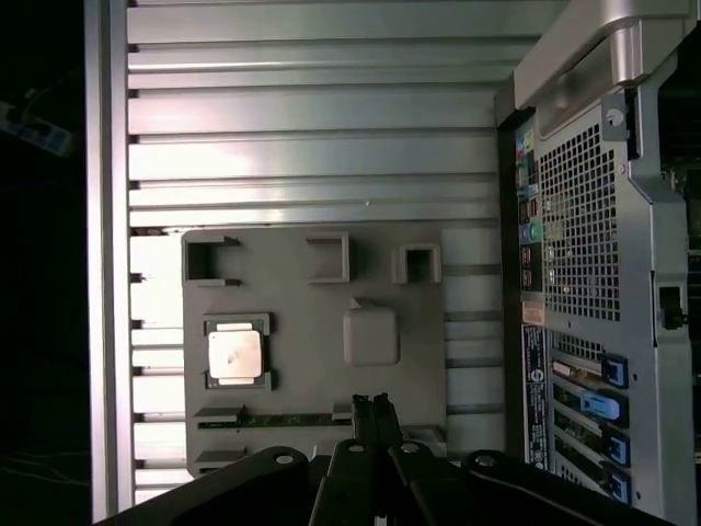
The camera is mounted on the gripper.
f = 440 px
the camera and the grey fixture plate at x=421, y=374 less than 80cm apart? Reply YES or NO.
YES
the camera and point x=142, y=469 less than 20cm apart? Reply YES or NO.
NO
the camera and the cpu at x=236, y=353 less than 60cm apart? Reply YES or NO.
YES
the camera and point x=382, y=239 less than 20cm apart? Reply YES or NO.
NO
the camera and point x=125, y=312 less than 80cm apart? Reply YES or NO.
YES
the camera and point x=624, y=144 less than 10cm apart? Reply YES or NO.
NO
